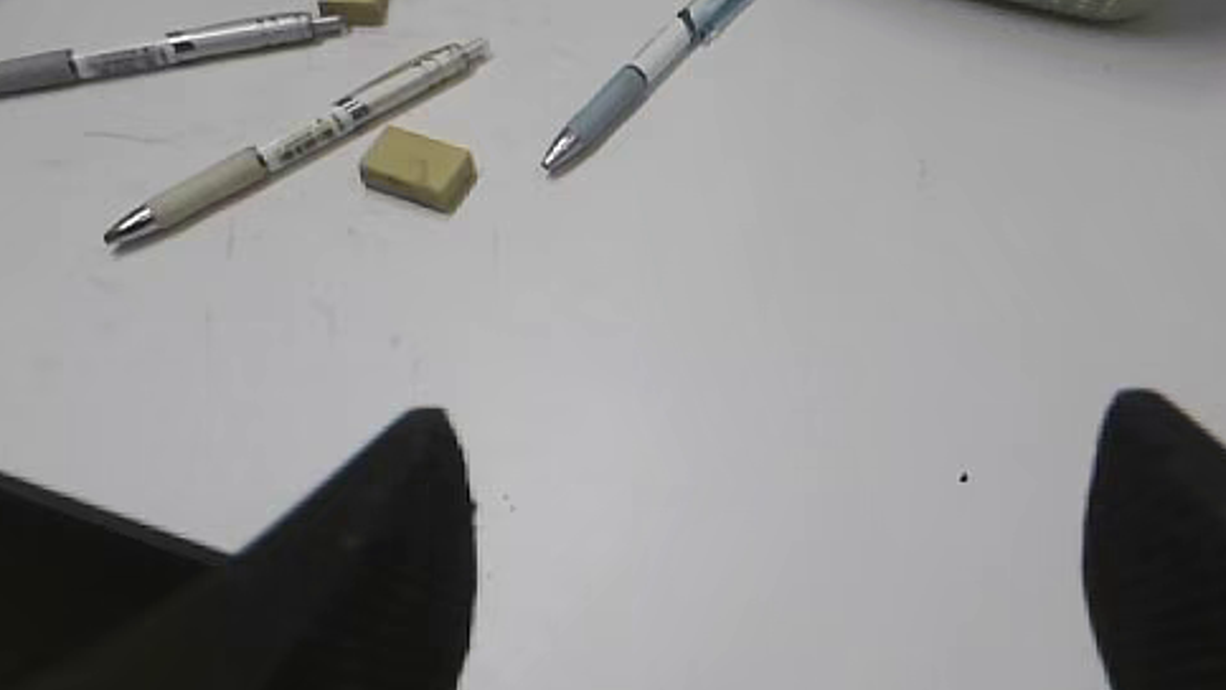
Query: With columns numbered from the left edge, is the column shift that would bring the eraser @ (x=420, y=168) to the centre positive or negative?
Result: positive
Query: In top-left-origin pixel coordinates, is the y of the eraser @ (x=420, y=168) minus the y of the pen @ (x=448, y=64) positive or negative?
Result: positive
